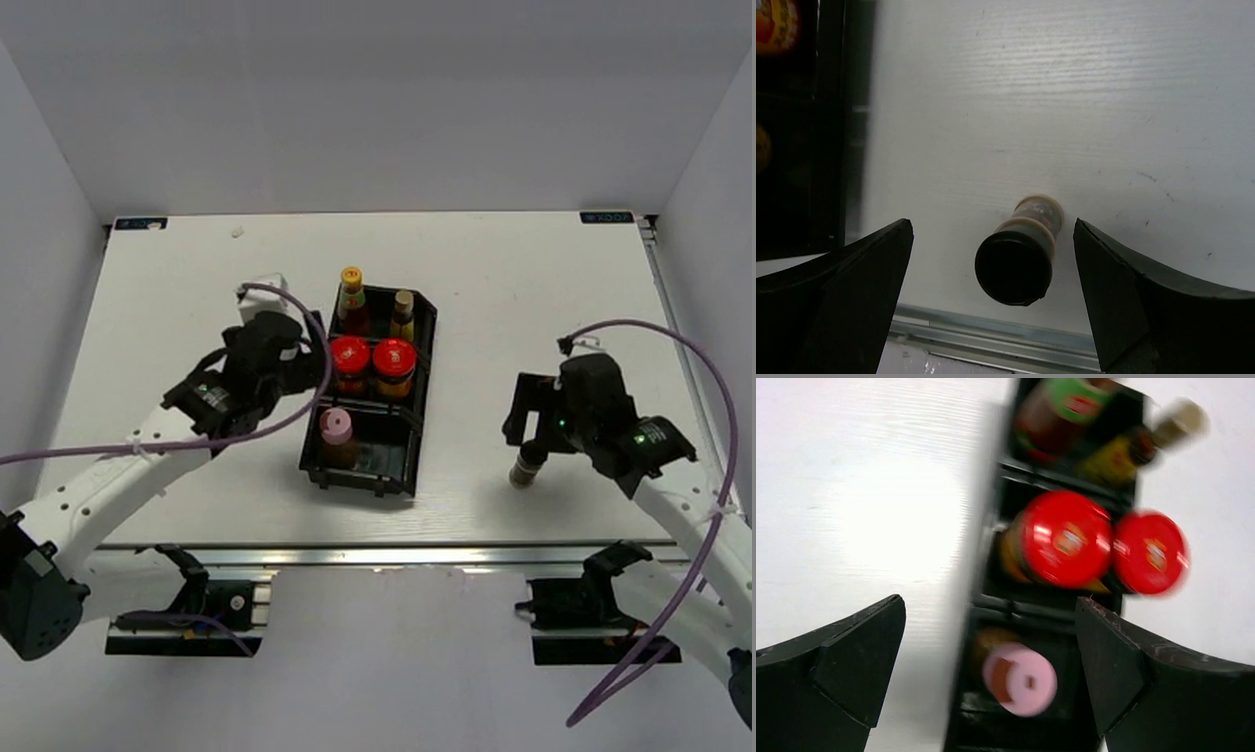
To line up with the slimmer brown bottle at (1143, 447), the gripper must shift right.
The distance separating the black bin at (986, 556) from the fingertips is 10.9 cm.
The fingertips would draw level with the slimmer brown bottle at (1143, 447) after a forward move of 15.9 cm.
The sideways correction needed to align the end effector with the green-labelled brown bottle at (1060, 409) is 4.8 cm right.
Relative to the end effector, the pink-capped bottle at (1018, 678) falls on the right.
